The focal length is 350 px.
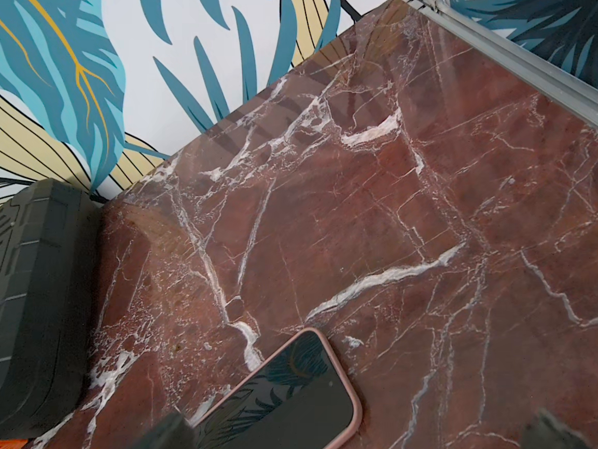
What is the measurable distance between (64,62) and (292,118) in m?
0.263

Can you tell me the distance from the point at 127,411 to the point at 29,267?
6.65 inches

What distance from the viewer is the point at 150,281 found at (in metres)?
0.400

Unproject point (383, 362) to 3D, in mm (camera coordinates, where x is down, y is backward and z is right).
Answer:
(86, -225, 57)

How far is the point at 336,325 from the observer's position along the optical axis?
25.7 cm

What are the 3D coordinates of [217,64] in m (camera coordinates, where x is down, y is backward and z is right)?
(-0.195, -0.484, -0.101)

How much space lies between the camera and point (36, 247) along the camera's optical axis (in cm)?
40.3

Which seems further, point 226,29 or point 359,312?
point 226,29

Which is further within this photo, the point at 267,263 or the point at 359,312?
the point at 267,263

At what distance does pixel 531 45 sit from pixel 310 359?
37.4cm

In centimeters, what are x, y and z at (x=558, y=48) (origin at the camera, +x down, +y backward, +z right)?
(-16.1, -30.7, 25.4)

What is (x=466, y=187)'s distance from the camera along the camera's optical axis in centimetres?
25.7

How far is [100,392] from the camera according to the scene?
352mm

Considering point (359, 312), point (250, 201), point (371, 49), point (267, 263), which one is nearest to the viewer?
point (359, 312)

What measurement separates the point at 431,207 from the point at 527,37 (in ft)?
0.773

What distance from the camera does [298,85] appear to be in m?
0.452

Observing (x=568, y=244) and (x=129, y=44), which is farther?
(x=129, y=44)

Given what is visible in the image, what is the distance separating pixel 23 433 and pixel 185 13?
0.422 m

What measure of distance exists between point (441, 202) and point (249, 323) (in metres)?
0.183

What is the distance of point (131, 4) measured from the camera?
0.429m

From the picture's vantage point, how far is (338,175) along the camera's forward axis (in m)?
0.335

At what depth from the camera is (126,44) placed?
0.451 meters

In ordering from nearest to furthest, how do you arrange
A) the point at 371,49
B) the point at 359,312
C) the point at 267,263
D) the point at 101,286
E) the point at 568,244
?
the point at 568,244
the point at 359,312
the point at 267,263
the point at 371,49
the point at 101,286
